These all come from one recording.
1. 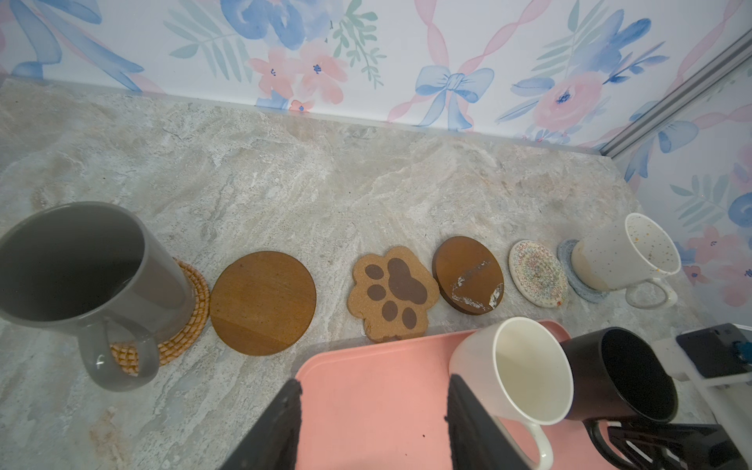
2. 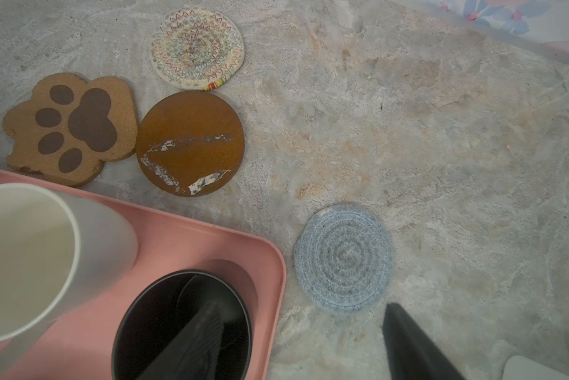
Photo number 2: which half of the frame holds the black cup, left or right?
left

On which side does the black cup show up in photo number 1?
right

